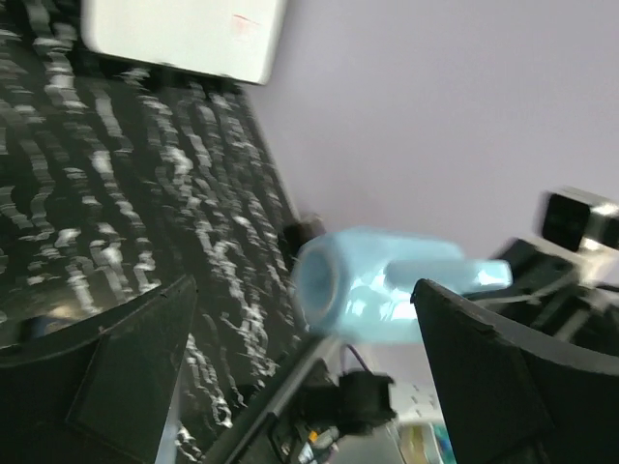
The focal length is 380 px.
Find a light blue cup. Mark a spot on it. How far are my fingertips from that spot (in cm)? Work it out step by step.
Where the fingertips would meet: at (306, 284), depth ≈ 14.9 cm
Light blue cup: at (355, 275), depth ≈ 21.7 cm
Ahead = object depth − fingertip depth = 21.7 − 14.9 = 6.8 cm
Right of the fingertips ≈ 2.7 cm
Down from the fingertips ≈ 0.4 cm
Distance = √(ahead² + right² + down²) = √(6.8² + 2.7² + 0.4²) = 7.3 cm
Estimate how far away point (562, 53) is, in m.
0.613
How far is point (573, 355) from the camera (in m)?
0.075
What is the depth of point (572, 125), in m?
0.634
